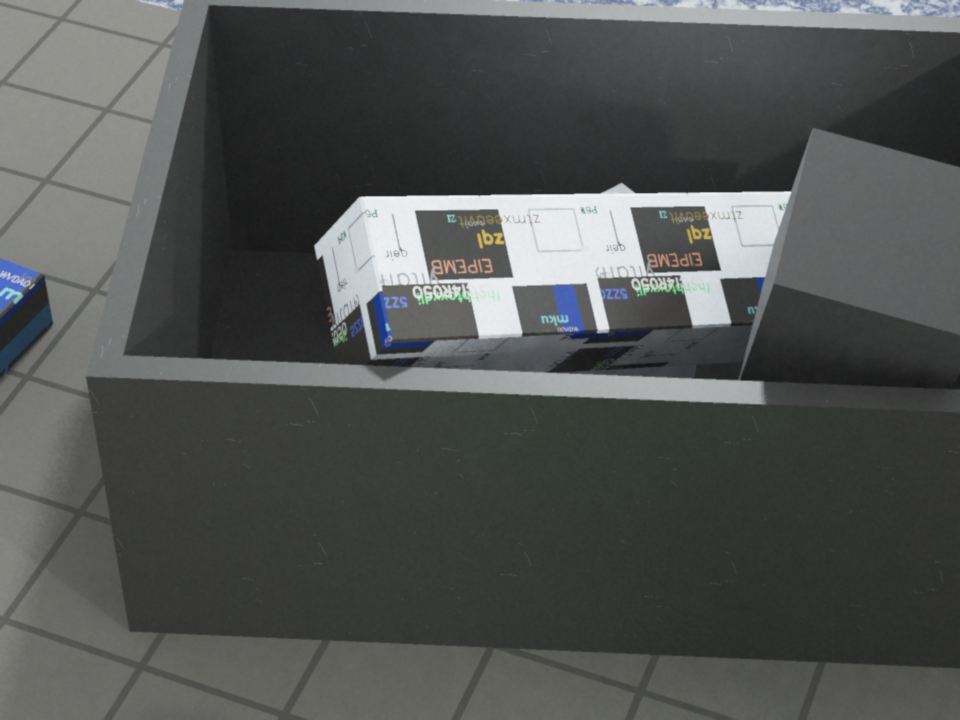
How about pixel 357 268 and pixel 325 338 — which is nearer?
pixel 357 268

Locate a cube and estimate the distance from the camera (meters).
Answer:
[862, 272], 0.609 meters

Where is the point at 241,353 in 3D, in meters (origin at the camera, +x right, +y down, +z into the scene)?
(-0.090, -0.002, 0.784)

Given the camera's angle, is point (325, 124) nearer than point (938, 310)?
No

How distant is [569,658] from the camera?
0.687 metres

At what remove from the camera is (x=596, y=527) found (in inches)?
25.39

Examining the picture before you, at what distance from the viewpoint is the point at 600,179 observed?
793mm

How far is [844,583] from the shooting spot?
65.8 centimetres

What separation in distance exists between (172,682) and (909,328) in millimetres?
264

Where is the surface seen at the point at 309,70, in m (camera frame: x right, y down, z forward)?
(-0.063, -0.107, 0.763)

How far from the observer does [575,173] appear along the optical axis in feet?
2.596

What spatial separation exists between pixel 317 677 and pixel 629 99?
9.58 inches

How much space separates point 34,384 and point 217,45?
0.144 m

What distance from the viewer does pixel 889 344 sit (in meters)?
0.613

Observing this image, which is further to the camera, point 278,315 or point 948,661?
point 278,315

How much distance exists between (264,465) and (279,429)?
0.056 feet

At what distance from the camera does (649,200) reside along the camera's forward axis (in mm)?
670

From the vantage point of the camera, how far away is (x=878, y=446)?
2.014 ft
